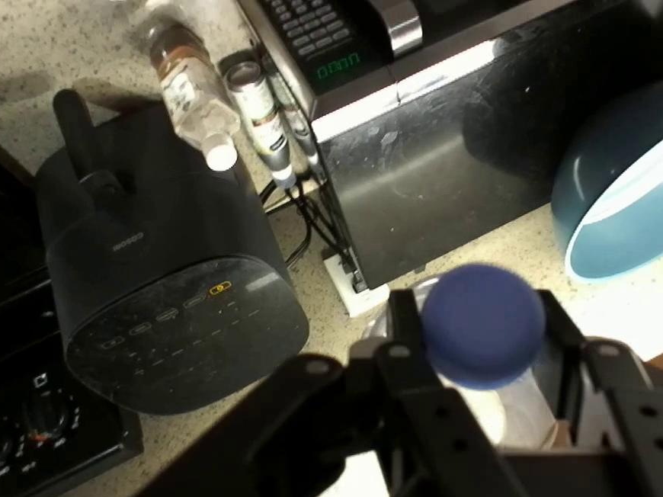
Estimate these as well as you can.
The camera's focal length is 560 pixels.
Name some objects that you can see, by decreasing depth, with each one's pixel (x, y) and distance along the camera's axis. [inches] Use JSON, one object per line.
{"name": "white power strip", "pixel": [357, 304], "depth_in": 33.2}
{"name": "spray can", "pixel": [245, 81], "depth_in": 28.5}
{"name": "clear plastic bottle", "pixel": [194, 95], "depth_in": 23.3}
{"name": "black air fryer", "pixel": [174, 293], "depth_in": 23.3}
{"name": "clear plastic bottle", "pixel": [488, 309], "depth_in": 5.6}

